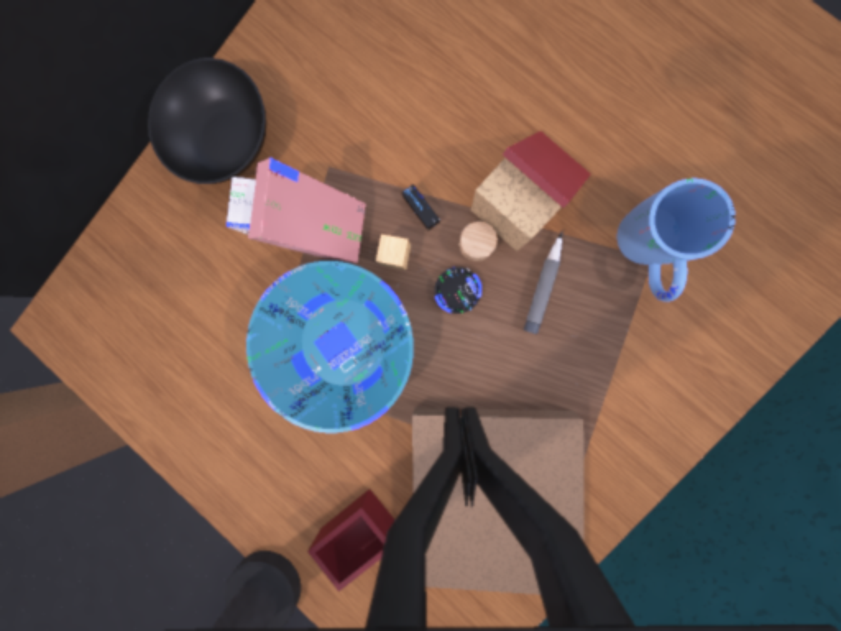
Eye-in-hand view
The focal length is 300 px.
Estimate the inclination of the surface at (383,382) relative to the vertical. 37 degrees
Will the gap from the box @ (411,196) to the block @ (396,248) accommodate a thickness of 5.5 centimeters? no
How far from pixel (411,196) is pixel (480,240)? 9.5 centimeters
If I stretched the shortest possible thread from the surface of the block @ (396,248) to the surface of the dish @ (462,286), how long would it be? 3.9 centimeters
